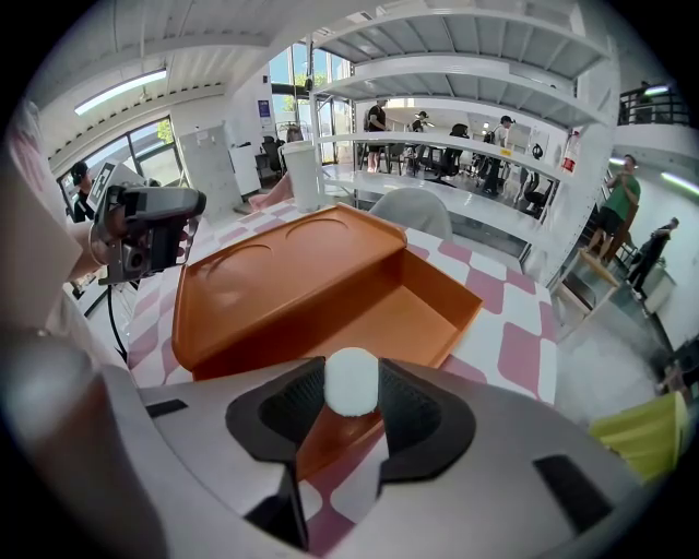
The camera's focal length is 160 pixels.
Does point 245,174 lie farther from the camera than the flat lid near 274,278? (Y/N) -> Y
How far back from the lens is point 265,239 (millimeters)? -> 201 mm
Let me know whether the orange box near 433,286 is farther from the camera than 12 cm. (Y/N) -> Y
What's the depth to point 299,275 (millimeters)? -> 150 mm
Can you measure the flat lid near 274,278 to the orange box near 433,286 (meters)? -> 0.169 m
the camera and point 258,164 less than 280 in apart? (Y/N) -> Y
